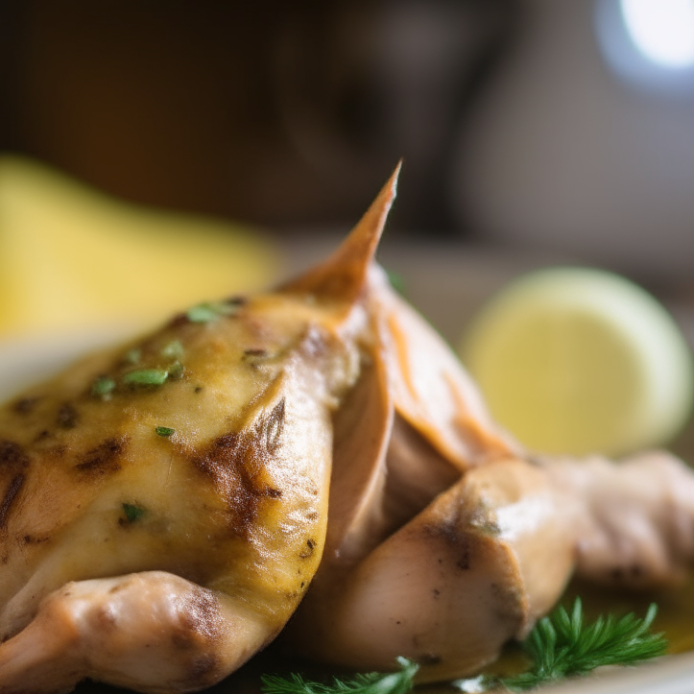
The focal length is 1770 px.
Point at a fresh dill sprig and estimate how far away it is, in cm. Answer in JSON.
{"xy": [577, 647], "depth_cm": 32.1}
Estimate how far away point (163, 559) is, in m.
0.313
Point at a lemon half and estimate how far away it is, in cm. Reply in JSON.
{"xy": [581, 363], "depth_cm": 45.1}
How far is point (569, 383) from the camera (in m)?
0.450
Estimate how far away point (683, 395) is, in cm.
45.2
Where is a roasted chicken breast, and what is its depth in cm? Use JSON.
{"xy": [267, 505], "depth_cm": 31.3}
